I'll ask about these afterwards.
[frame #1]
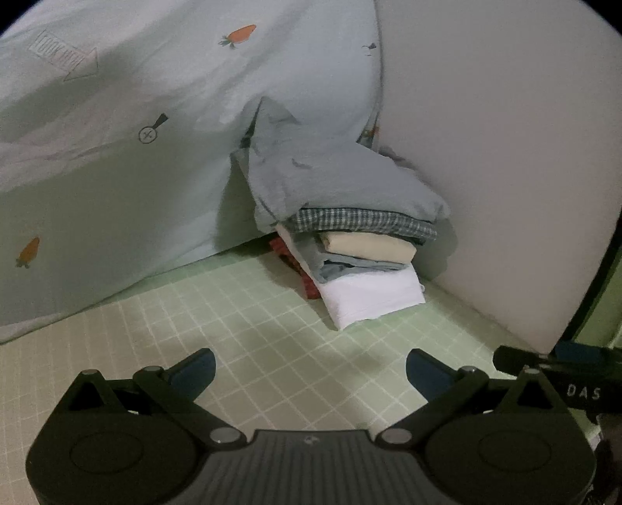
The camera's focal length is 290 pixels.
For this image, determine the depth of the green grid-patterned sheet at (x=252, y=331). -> 46.0 cm.
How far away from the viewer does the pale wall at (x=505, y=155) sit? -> 39.2 cm.
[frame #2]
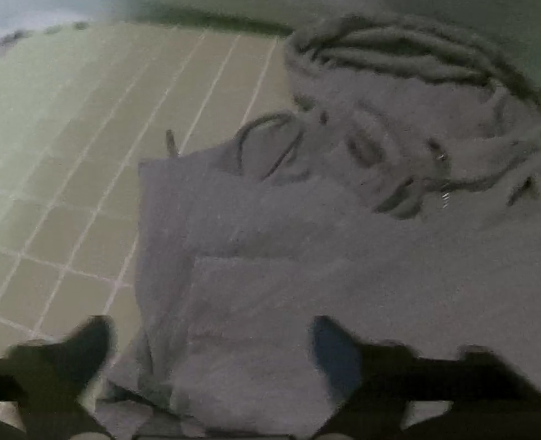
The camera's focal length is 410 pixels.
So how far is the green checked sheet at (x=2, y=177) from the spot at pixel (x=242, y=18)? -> 28.0 cm.
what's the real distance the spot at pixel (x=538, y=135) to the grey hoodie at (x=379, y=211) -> 17.6 cm.
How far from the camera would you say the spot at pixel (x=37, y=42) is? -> 40.1 cm.
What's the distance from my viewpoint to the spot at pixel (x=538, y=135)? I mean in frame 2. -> 28.4 cm.
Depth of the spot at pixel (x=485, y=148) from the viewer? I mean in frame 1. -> 41.7 cm.
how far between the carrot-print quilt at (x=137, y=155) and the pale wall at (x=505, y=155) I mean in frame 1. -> 63.2 cm.
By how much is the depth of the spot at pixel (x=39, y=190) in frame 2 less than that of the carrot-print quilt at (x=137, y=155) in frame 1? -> 11.7 cm.
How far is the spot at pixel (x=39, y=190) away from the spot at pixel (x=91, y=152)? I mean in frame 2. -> 4.9 cm.
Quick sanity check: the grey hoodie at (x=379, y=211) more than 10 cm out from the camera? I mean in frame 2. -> Yes.
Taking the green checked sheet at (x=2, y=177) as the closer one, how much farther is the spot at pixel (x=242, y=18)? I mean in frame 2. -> 12.0 cm.
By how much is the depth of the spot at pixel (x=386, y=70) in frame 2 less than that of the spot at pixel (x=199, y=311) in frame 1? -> 13.7 cm.
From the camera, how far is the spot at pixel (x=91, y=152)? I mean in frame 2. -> 28.5 cm.
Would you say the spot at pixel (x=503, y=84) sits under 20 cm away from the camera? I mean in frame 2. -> No.
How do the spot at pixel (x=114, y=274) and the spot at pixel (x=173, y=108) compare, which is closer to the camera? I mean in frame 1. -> The spot at pixel (x=173, y=108).
